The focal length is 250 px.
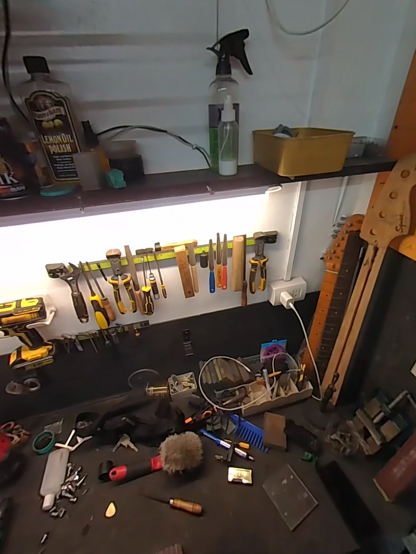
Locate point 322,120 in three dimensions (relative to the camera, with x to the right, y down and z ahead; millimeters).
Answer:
(284, -389, 618)

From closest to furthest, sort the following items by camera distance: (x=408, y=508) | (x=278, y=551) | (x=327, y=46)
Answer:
(x=327, y=46)
(x=278, y=551)
(x=408, y=508)

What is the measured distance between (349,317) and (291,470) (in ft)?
1.633

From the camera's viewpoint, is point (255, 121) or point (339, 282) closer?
point (255, 121)

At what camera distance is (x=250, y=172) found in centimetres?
63.2

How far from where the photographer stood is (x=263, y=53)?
0.527 meters

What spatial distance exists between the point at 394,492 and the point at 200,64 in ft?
3.733

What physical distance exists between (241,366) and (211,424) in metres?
0.240

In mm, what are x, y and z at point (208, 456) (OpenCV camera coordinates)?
(3, 568, 787)

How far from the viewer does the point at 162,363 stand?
96.5 centimetres

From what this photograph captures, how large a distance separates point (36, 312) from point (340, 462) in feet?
3.215

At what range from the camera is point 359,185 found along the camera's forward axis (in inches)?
29.24

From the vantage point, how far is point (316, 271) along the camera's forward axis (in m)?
0.897

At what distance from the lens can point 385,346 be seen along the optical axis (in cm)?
74.9

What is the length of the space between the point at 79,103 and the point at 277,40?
426 millimetres

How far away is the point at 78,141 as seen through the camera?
49.1 cm

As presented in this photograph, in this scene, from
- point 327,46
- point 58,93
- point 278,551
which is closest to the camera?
point 58,93

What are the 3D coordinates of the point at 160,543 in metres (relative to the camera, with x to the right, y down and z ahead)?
(-0.127, 0.709, 0.661)

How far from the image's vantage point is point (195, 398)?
930 mm

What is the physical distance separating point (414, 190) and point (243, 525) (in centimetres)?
94.4

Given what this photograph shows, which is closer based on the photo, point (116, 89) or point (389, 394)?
point (116, 89)

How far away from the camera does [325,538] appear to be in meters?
0.651
